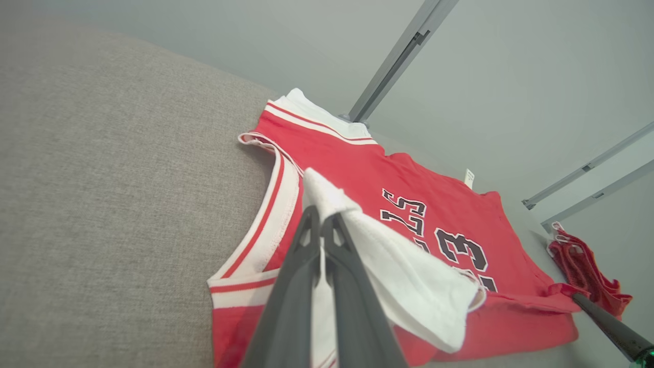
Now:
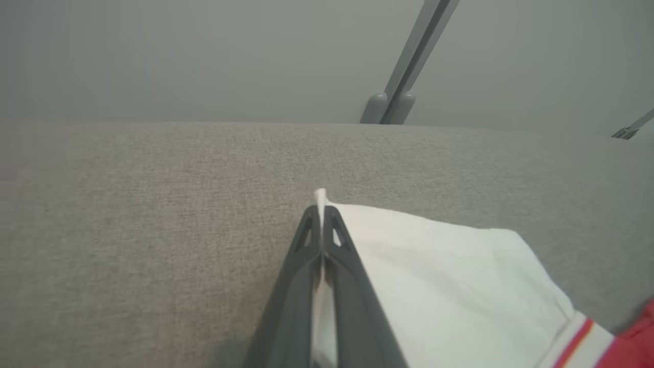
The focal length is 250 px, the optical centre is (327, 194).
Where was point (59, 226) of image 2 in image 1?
[215, 90]
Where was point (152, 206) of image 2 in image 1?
[247, 98]
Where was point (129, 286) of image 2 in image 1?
[240, 113]
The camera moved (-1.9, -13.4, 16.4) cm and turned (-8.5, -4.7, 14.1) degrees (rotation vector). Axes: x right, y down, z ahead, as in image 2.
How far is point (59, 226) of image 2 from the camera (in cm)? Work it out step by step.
Same point in image 1: (215, 90)
Lens distortion: too large to triangulate
Depth ≈ 9.6 cm
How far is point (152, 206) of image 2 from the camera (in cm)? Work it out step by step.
Same point in image 1: (247, 98)
Lens distortion: small
Corrected for the turn = (247, 98) rotated by (8.5, 4.7, -14.1) degrees = (238, 78)
Disparity in y = 78 - 206 = -128 px
Pixels from centre = 78 - 194 = -116 px
Depth = (focal length * move down - pixels from centre * move ahead) / disparity = (250 * (-13.4) - (-116) * 16.4) / (-128) = (-3350 - (-1902.4)) / (-128) = -1447.6 / (-128) = 11.3 cm
